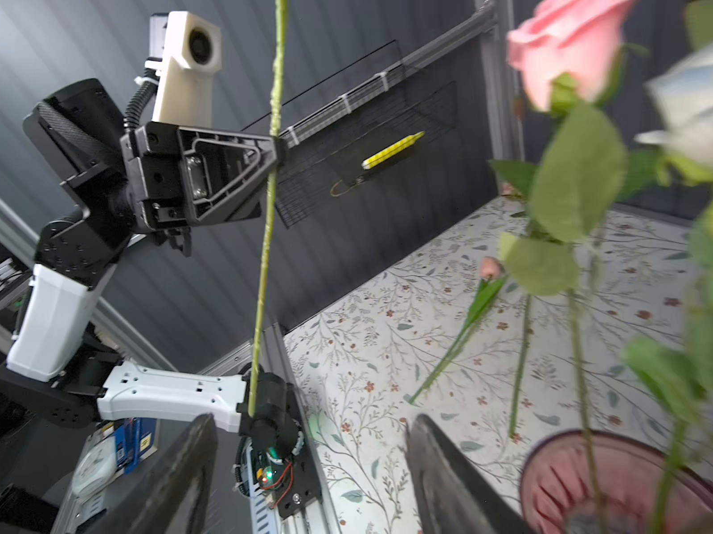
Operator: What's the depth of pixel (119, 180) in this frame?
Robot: 24.2 centimetres
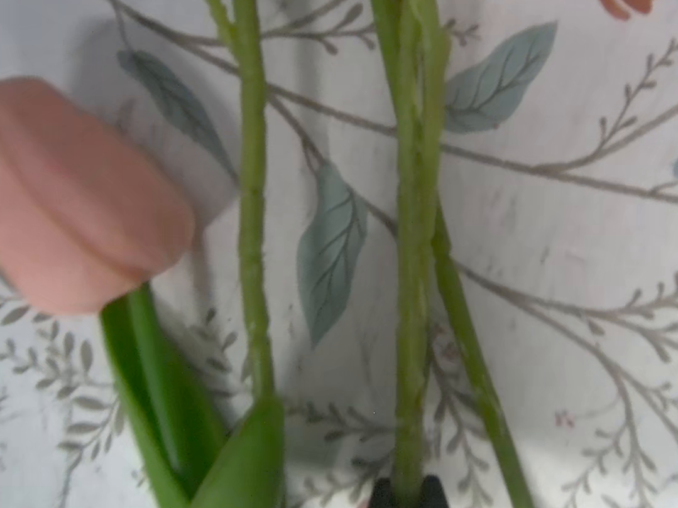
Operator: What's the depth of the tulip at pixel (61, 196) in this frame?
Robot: 8.2 centimetres
